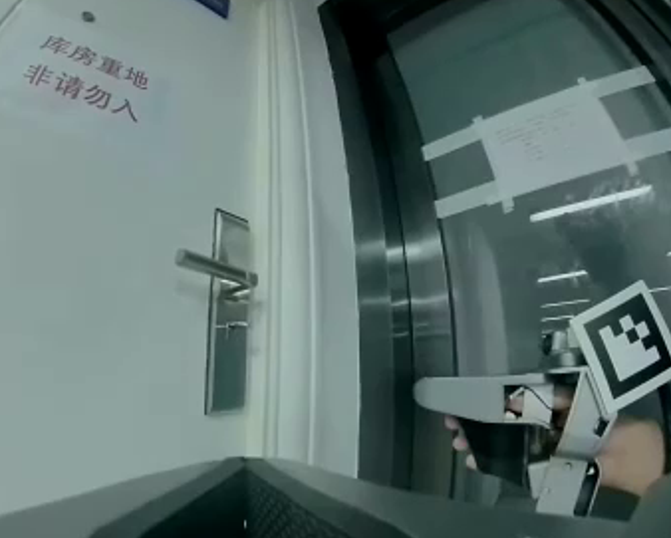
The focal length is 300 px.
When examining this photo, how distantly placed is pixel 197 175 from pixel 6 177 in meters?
0.29

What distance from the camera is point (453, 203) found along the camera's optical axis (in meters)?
0.81

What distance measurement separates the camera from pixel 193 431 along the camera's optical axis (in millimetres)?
340

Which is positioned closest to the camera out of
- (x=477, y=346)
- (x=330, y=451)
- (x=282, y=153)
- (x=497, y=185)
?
(x=330, y=451)

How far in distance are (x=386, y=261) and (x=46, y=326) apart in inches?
26.06

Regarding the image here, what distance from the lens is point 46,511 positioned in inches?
1.41

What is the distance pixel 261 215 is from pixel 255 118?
0.820 feet

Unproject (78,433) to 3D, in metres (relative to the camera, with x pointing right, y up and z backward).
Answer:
(-0.281, -0.184, -0.221)

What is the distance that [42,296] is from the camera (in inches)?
9.07

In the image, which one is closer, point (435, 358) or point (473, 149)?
point (435, 358)

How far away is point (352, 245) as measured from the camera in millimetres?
764

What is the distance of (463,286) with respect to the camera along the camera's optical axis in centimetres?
73.7

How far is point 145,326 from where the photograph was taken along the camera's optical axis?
32.7cm

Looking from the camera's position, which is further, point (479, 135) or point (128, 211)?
point (479, 135)

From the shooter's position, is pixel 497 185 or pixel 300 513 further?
pixel 497 185

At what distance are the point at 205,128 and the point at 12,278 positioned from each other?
1.349 ft

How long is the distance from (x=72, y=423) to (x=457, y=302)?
784 millimetres

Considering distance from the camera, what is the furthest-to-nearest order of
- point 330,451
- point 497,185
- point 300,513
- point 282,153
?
point 497,185 → point 282,153 → point 330,451 → point 300,513

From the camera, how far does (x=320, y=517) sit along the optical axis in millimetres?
62

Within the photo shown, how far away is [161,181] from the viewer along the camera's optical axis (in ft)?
1.31

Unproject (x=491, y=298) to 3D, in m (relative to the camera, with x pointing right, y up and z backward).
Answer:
(0.362, -0.060, -0.695)

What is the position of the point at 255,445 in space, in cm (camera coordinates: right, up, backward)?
(-11.3, -27.4, -40.1)

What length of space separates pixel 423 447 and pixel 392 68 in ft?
3.86
